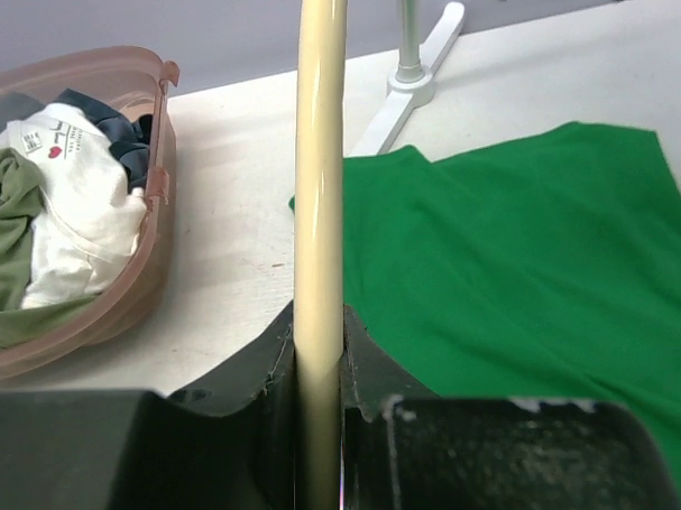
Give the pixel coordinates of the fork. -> Fork not visible.
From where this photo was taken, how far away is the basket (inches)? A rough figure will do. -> 17 inches.
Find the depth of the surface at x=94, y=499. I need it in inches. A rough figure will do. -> 1 inch.
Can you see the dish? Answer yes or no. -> No.
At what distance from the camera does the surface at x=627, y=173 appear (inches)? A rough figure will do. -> 16 inches.
